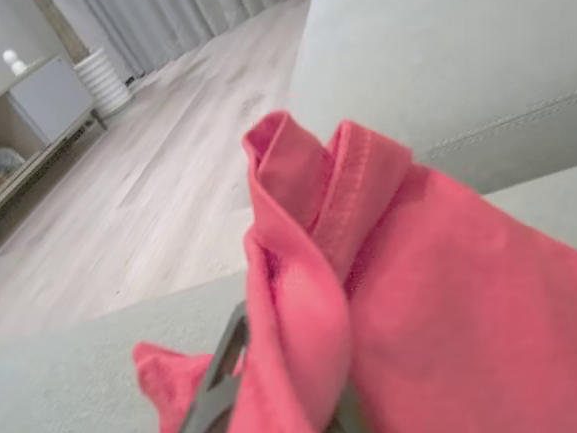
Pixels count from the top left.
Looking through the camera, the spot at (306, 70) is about 0.73m away.
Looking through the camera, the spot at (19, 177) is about 2.32m away.
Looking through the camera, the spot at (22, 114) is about 2.45m away.
